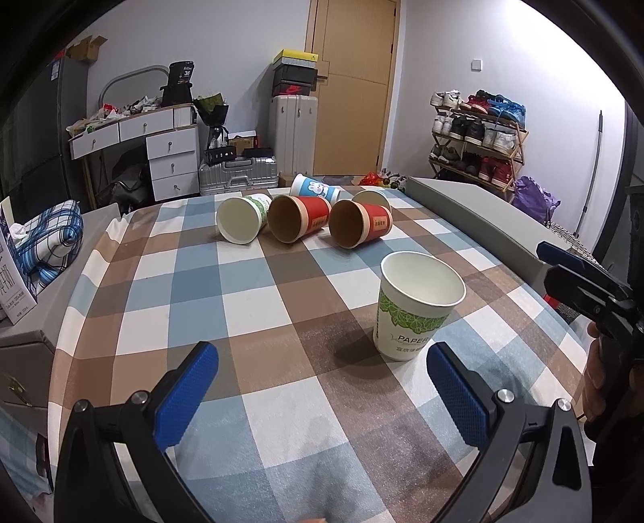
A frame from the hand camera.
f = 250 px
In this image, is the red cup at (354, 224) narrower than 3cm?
no

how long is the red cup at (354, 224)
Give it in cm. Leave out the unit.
9.4

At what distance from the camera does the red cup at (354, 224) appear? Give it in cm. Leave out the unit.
35.5

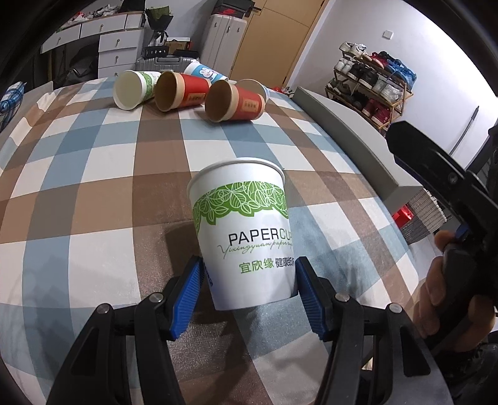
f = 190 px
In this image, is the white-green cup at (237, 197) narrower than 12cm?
yes

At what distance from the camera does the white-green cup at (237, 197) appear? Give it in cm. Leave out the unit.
10.3

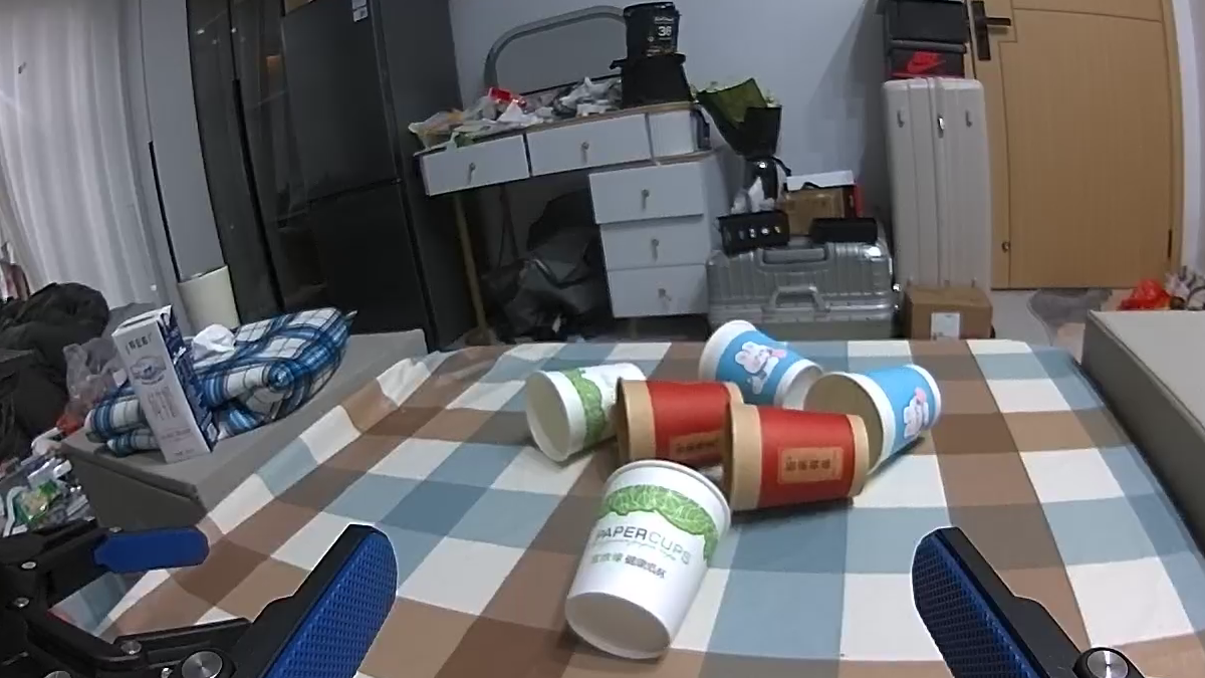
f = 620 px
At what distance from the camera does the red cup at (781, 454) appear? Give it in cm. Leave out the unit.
33.8

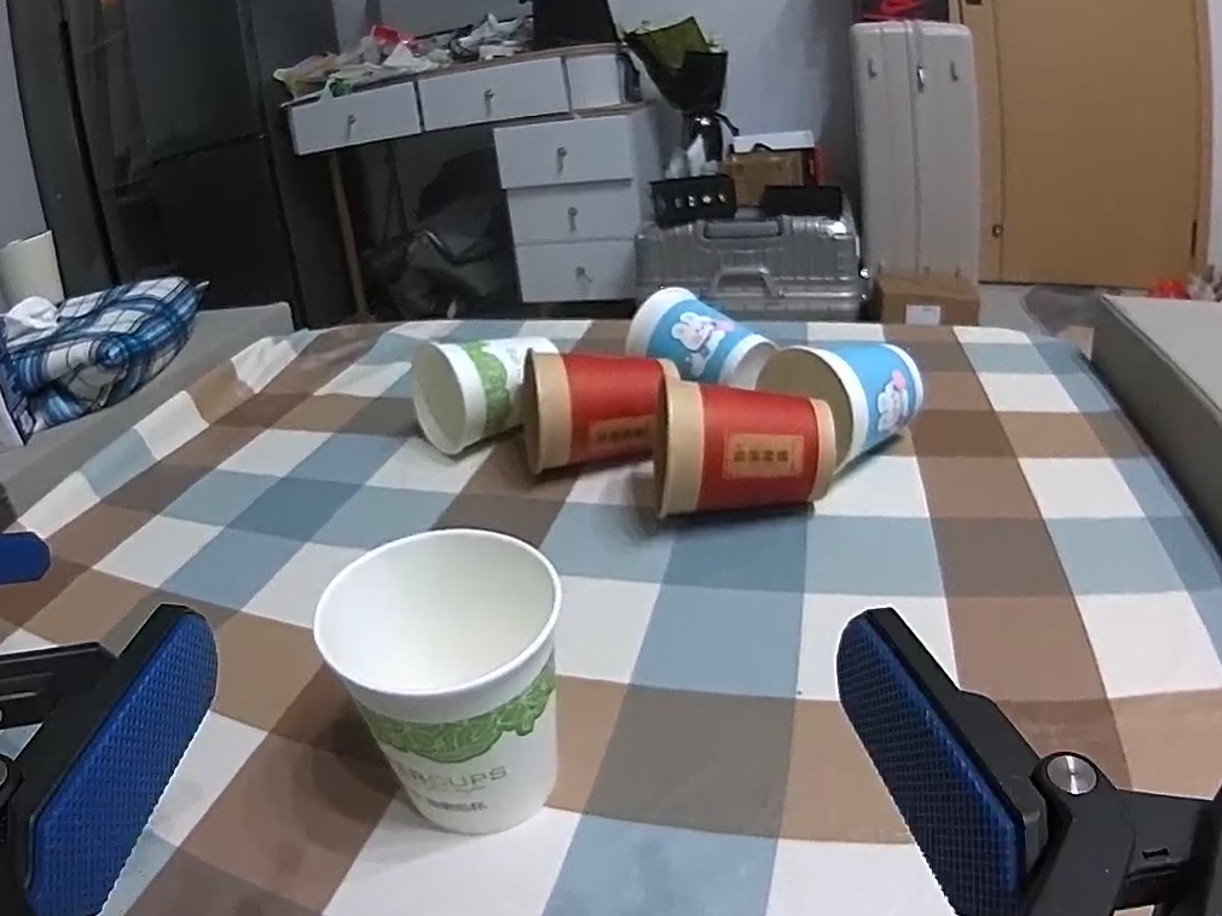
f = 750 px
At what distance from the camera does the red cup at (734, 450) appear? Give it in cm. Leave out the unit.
32.6

